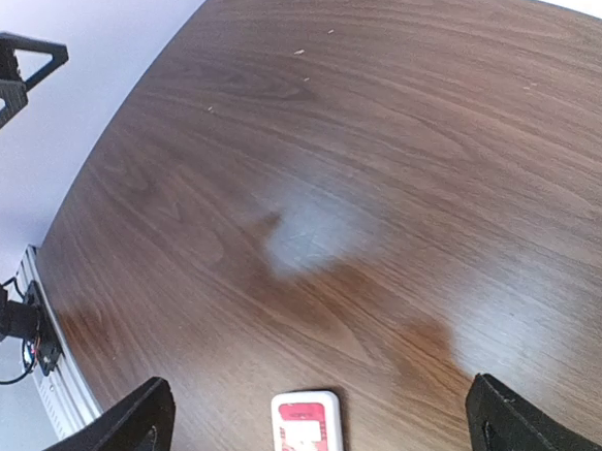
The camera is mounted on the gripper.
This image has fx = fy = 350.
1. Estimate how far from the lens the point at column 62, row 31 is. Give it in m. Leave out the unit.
0.470
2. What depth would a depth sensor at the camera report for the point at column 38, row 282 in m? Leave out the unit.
0.531
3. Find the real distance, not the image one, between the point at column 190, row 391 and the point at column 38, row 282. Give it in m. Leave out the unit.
0.448
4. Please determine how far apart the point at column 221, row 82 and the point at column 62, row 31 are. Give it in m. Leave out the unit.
0.360
